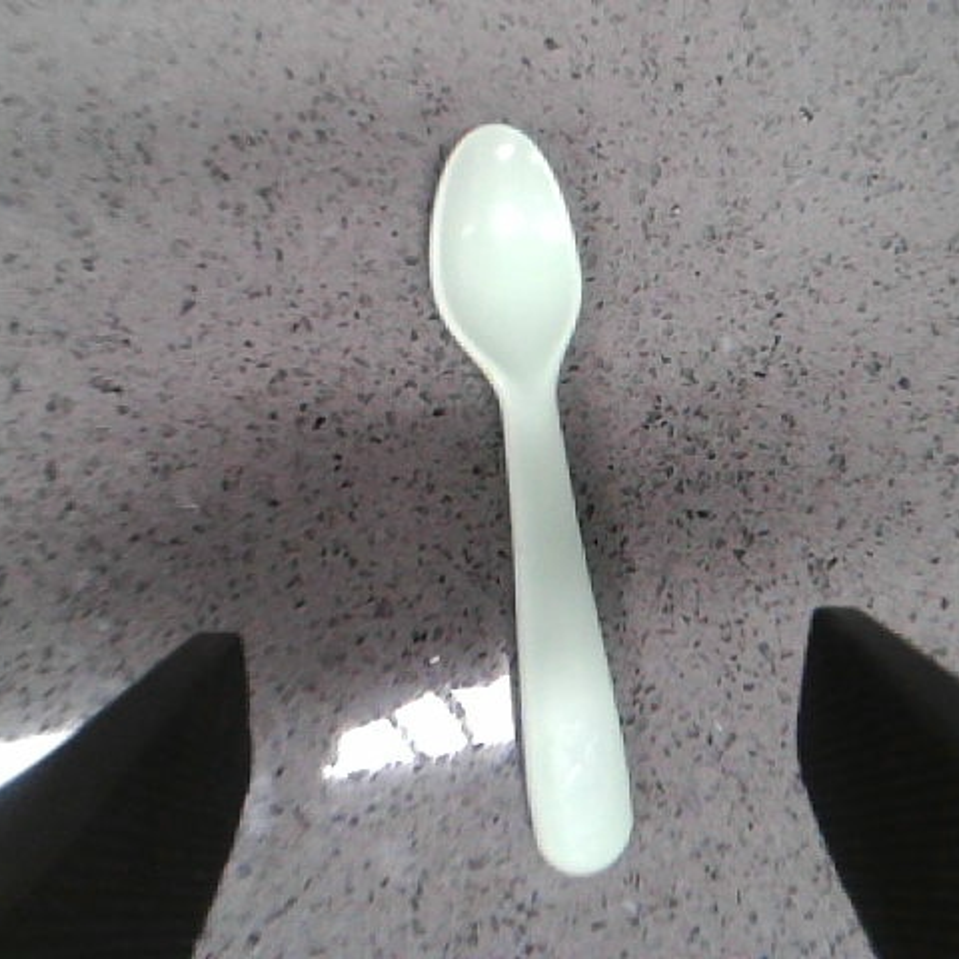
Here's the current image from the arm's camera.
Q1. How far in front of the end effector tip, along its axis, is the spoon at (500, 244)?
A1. 111 mm.

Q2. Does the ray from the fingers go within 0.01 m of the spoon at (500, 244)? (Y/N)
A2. N.

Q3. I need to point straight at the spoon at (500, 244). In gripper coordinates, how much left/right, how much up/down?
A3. Left by 3 mm, then up by 34 mm.

